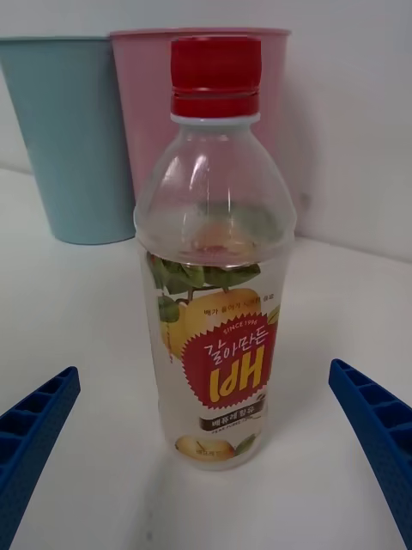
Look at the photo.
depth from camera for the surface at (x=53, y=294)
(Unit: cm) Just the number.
34.6
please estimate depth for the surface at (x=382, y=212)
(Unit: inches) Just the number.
15.2
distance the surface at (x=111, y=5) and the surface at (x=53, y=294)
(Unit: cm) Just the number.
38.3
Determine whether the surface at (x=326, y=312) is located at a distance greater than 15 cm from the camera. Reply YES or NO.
YES.
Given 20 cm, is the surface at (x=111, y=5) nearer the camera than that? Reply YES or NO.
NO.
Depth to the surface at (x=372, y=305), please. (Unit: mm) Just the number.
324
